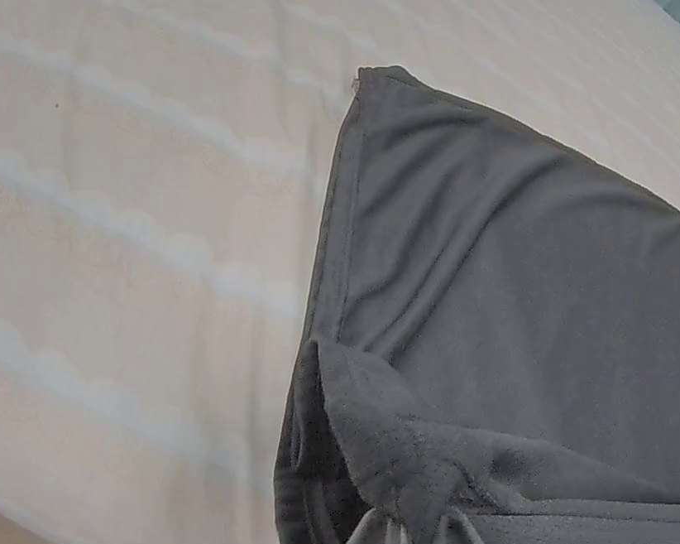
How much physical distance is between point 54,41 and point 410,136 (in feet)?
0.81

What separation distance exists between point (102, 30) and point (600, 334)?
40.4 cm

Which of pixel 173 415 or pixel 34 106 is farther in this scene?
pixel 34 106

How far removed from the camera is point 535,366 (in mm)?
234

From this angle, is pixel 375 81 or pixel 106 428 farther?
pixel 375 81

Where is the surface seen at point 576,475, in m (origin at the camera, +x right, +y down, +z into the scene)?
(0.130, 0.116, 0.204)

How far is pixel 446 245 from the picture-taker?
0.25 m

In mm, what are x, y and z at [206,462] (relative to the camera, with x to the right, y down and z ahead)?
(-59, 80, 174)

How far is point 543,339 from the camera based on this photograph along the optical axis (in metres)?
0.24

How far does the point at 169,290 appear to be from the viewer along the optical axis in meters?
0.20

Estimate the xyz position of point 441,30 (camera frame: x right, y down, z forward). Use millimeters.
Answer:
(91, -234, 376)

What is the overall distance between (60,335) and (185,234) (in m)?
0.08

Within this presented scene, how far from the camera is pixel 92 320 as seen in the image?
0.18 m

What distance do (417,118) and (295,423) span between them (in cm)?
21.3

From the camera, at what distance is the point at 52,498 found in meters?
0.16

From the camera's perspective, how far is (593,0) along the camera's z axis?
24.71 inches

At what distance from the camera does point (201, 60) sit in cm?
27.0

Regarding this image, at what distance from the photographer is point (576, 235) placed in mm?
300

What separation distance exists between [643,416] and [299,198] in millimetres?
272

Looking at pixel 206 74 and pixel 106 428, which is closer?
pixel 106 428

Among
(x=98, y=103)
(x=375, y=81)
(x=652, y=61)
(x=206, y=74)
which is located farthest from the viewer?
(x=652, y=61)

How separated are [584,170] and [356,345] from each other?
0.28 meters

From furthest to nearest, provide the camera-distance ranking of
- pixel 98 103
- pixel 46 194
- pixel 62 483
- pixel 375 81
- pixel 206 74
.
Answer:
pixel 375 81
pixel 206 74
pixel 98 103
pixel 46 194
pixel 62 483
